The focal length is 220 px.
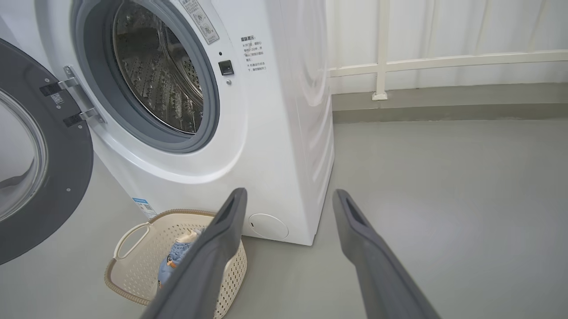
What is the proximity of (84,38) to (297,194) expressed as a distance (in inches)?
19.68

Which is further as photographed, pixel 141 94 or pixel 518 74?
pixel 518 74

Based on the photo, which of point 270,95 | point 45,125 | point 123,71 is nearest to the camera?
point 270,95

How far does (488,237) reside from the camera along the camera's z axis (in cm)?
47.3

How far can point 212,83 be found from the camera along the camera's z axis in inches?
14.42

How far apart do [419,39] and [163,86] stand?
995 mm

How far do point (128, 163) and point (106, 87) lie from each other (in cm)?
19.0

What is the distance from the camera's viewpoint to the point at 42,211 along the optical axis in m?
0.43

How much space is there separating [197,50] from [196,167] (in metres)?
0.26

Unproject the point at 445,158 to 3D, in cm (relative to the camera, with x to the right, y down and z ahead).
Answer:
(53.9, 0.7, 71.4)

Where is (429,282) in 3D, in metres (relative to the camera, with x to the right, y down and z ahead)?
(0.294, 0.253, 0.427)

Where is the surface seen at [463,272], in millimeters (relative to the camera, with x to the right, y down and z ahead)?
(367, 235, 429)

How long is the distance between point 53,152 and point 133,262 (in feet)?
0.96

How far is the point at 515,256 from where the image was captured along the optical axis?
0.43 m

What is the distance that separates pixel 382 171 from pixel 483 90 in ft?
2.17

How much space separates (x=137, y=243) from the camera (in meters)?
0.52

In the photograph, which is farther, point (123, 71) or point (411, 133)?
point (411, 133)

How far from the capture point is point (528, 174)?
0.59 metres

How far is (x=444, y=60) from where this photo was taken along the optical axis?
88.6 cm

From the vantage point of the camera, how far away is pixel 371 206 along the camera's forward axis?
61.8 cm

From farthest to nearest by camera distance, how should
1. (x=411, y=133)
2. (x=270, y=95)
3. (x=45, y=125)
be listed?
(x=411, y=133) → (x=45, y=125) → (x=270, y=95)

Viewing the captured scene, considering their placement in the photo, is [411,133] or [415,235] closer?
[415,235]

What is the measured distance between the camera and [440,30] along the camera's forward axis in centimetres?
85.5
